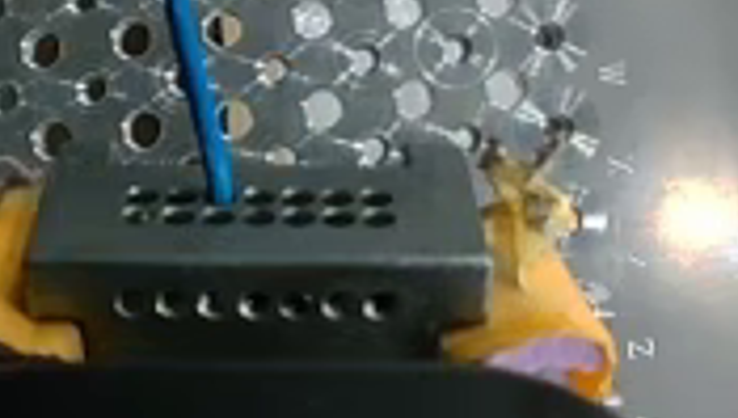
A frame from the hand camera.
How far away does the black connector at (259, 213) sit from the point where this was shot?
4.8 inches
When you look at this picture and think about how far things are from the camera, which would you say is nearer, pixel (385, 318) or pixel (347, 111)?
Pixel (385, 318)
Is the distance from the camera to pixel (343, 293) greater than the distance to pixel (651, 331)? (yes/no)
No
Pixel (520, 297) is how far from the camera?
4.8 inches
